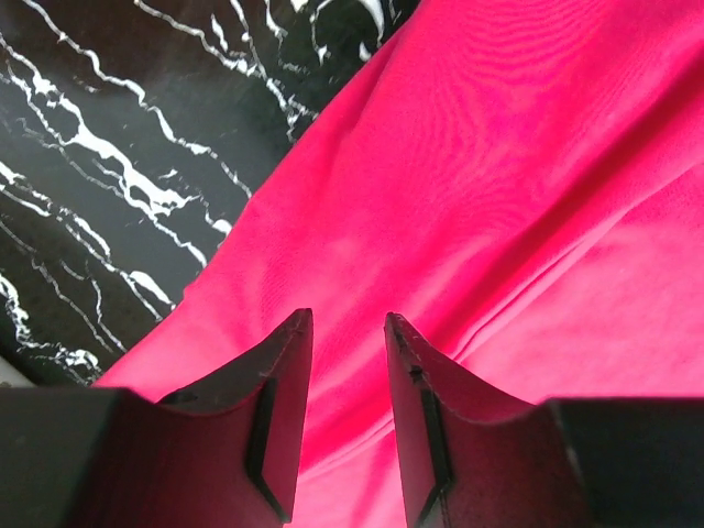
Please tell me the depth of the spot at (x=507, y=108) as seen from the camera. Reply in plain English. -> It's roughly 14.1 centimeters from the lens.
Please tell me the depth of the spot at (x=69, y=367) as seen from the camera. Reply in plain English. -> It's roughly 30.6 centimeters from the lens.
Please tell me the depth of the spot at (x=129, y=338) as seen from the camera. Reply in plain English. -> It's roughly 27.0 centimeters from the lens.
